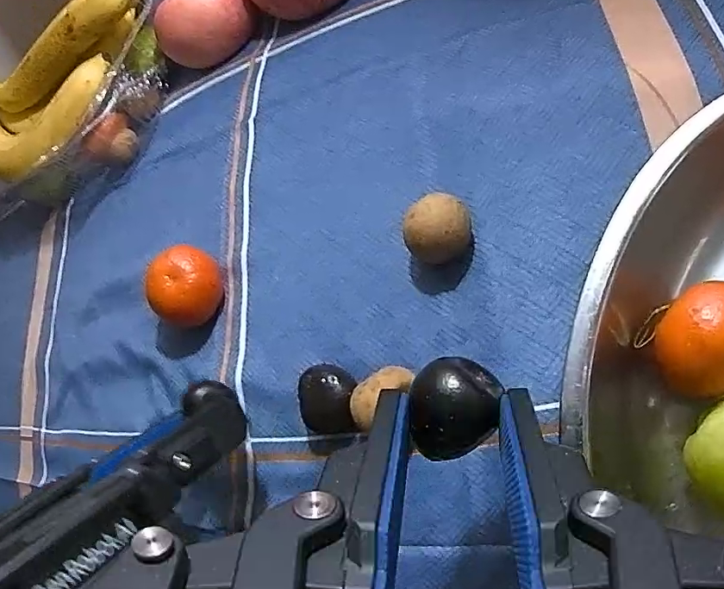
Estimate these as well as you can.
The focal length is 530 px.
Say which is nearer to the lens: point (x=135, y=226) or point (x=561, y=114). point (x=561, y=114)
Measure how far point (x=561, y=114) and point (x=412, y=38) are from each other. 0.096m
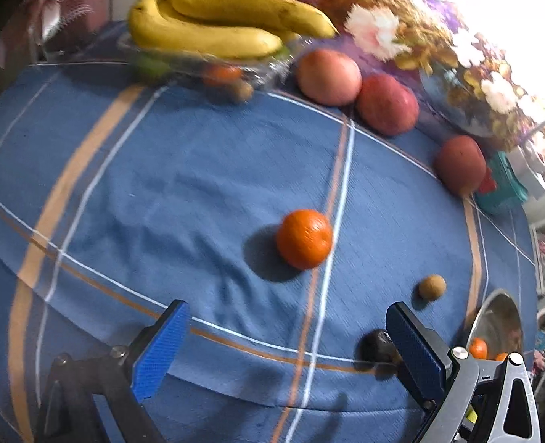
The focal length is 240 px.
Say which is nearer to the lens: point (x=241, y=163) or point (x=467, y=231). point (x=241, y=163)
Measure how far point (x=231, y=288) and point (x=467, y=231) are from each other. 0.286m
